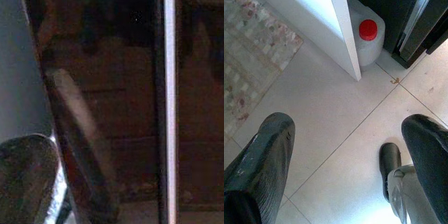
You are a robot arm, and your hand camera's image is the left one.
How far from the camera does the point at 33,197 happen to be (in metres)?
0.084

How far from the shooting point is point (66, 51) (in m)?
0.176

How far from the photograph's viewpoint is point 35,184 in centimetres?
8.6

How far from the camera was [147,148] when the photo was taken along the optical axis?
0.204 meters

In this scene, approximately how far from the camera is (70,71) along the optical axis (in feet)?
0.595

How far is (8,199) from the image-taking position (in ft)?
0.235
